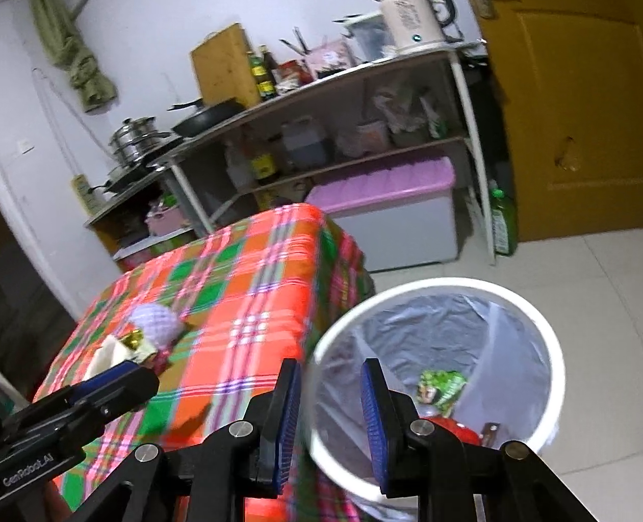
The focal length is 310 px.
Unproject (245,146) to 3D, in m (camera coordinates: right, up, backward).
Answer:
(-0.327, 0.496, -1.264)

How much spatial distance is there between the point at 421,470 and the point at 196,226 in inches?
49.08

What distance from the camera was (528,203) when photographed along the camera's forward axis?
0.900m

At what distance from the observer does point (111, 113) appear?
56.91 inches

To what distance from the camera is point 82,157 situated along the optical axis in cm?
128.2

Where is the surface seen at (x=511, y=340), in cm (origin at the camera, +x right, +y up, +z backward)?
(19.6, -7.8, -27.3)

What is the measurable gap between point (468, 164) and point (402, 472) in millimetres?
1346

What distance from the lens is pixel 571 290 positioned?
746mm

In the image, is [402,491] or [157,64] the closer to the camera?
[402,491]

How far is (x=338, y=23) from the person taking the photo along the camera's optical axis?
0.871 meters

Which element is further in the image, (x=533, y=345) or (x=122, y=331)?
(x=122, y=331)

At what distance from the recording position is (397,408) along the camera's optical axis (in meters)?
0.087

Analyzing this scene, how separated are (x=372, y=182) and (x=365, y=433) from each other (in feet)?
2.984

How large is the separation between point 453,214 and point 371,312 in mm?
742

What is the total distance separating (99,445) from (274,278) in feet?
0.974

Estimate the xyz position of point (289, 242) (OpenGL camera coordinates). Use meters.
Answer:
(-0.045, 0.027, -0.443)

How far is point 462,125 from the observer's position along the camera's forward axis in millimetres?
1055

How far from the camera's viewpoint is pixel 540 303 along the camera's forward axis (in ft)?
2.520

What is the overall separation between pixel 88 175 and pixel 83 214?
0.231 m

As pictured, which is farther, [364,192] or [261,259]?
[364,192]

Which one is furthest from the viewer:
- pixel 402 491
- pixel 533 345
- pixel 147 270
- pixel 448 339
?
pixel 147 270

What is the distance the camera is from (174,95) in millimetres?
1336

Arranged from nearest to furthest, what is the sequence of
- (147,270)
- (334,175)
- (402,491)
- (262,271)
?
(402,491)
(262,271)
(147,270)
(334,175)
